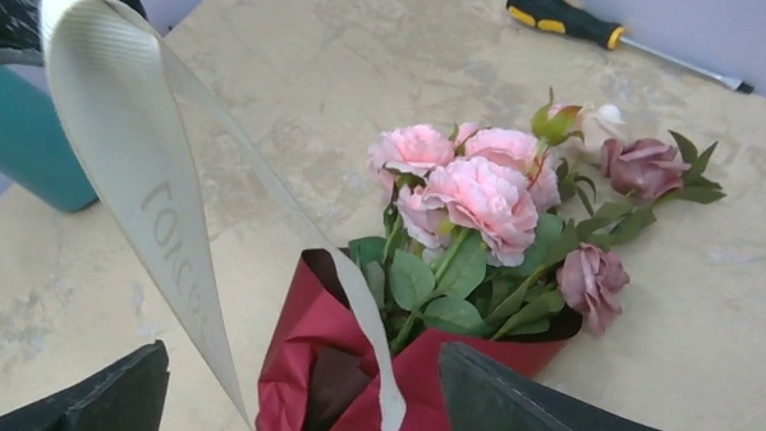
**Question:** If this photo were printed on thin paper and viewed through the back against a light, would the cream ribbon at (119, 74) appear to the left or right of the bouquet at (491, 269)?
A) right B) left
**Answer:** A

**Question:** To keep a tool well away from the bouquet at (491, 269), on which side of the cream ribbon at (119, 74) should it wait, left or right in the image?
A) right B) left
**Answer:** B

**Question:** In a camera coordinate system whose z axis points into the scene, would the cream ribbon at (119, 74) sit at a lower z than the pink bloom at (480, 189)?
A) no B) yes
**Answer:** B

